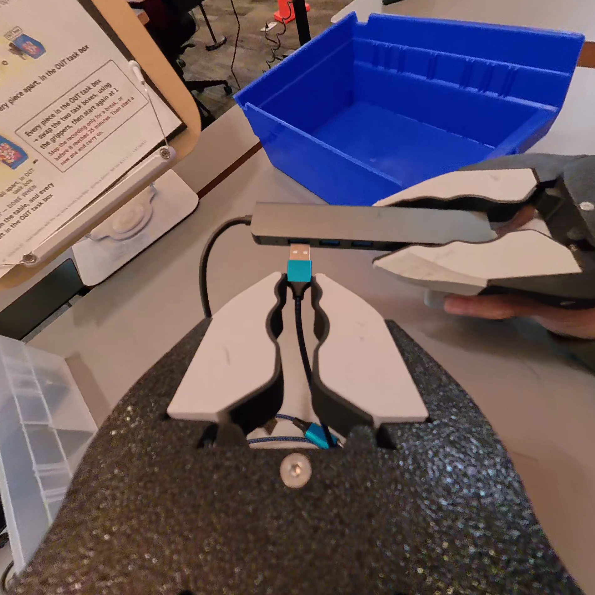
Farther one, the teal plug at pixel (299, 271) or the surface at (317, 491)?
The teal plug at pixel (299, 271) is further away.
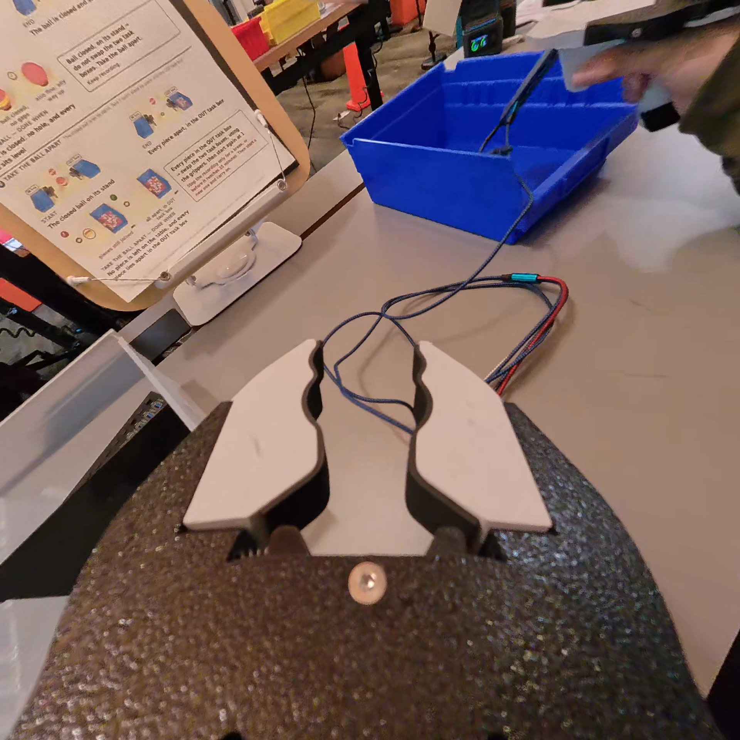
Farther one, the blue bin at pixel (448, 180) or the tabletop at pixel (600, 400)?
The blue bin is further away.
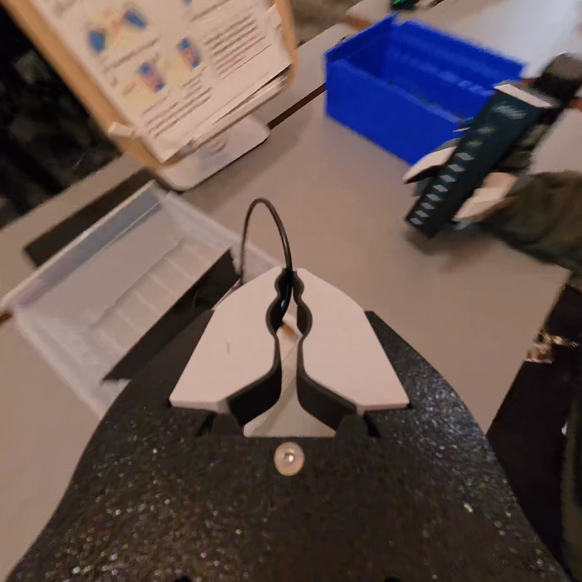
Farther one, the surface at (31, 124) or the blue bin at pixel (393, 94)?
The surface at (31, 124) is further away.
